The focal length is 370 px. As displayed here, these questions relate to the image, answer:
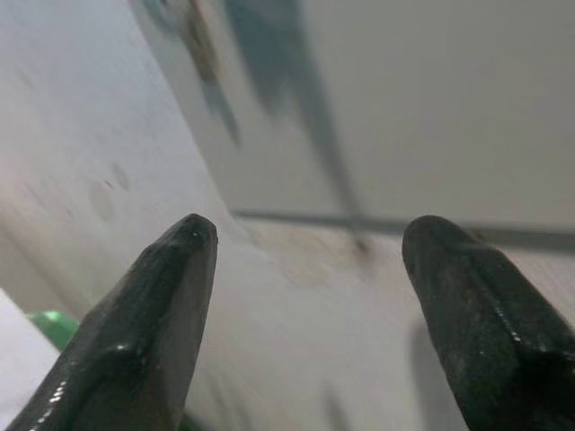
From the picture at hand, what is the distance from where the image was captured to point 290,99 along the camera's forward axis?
0.458 ft

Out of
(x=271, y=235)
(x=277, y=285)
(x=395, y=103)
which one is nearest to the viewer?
(x=395, y=103)

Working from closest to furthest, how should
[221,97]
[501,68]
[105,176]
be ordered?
[501,68]
[221,97]
[105,176]

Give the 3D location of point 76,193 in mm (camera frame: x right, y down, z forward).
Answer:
(-271, -23, 466)

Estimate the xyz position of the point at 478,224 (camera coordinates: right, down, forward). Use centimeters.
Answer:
(6.2, 0.4, 11.8)

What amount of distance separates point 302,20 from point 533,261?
0.11 metres

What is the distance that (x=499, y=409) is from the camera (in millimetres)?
62

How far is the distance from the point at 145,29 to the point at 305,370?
0.820 ft

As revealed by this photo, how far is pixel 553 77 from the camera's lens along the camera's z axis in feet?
0.28

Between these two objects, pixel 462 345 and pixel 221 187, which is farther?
pixel 221 187

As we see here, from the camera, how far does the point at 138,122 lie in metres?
0.24

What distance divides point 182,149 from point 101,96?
0.313 feet

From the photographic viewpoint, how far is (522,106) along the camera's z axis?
0.09 m

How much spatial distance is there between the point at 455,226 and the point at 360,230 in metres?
0.07

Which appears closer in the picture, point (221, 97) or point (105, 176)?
point (221, 97)

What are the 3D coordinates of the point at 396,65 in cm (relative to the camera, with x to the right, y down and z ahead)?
(3.2, -4.3, 10.7)

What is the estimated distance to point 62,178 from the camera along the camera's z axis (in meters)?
0.47

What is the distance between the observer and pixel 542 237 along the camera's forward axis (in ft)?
0.35

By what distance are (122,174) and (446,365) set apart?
0.31 meters

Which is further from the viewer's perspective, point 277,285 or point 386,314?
point 277,285

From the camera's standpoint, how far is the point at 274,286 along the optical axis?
240mm

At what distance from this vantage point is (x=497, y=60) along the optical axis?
0.298 feet

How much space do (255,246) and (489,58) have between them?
0.17 metres
